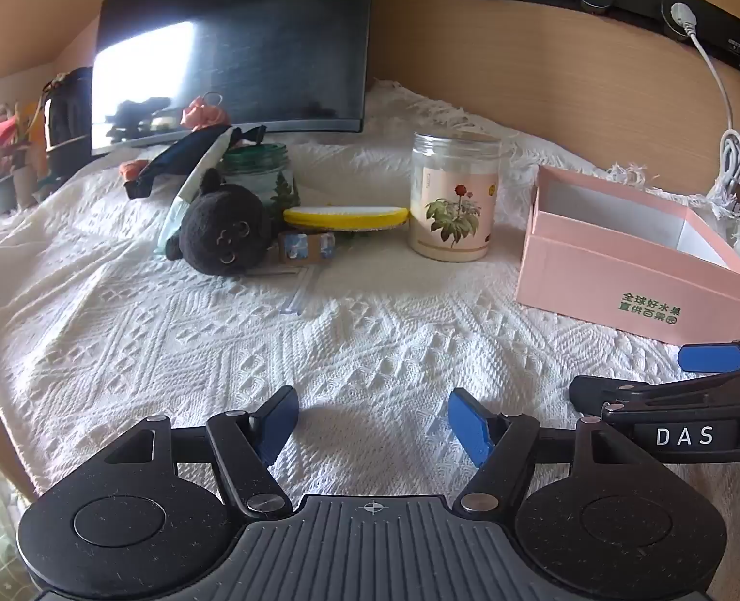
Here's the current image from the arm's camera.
- sensor-to-white knitted cloth near (322, 358) distance: 190 mm.
- sensor-to-flower label near (452, 198) distance: 263 mm.
- viewer distance to the point at (563, 254): 205 mm.
- the green-lidded jar near (259, 172) camera distance: 315 mm.
- further back: the point at (226, 181) or the dark monitor near (230, 63): The dark monitor near (230, 63).
- more distant of the point at (562, 88) / the black plush toy near (221, 232): The point at (562, 88).
- estimated depth of the point at (289, 43): 378 mm.
- additional distance the point at (344, 37) beyond the point at (235, 198): 124 mm.
